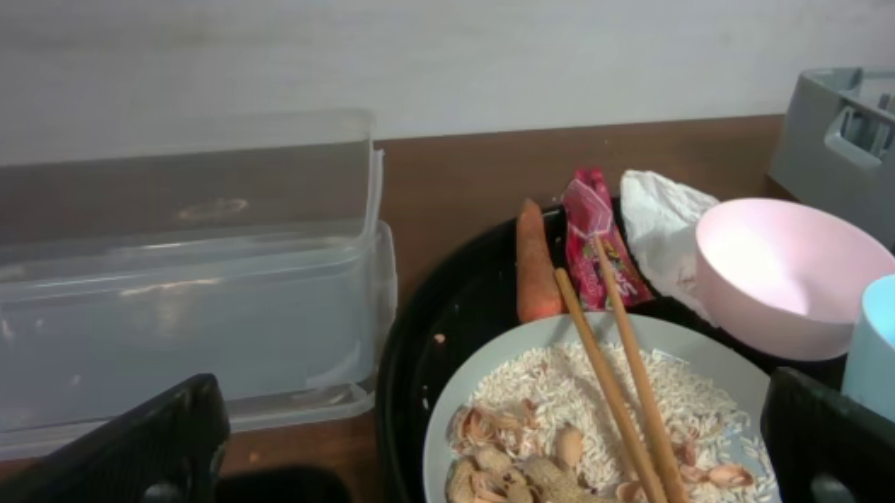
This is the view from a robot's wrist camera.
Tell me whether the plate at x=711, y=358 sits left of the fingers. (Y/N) N
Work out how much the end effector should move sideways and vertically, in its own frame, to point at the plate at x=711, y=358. 4.8in right; 5.7in down
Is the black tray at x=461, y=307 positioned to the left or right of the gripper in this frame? left
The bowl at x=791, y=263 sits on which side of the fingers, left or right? right
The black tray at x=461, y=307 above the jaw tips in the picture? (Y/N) Y
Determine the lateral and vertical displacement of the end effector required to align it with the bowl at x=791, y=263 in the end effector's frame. 8.0in right; 5.2in down
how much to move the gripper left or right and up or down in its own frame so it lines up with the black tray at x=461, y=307 1.0in left; 6.0in down
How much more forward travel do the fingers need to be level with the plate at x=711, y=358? 6.8in
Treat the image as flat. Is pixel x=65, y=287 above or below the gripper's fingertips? above
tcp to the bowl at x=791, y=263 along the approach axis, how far 10.2in
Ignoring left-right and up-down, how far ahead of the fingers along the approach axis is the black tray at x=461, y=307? 9.2in
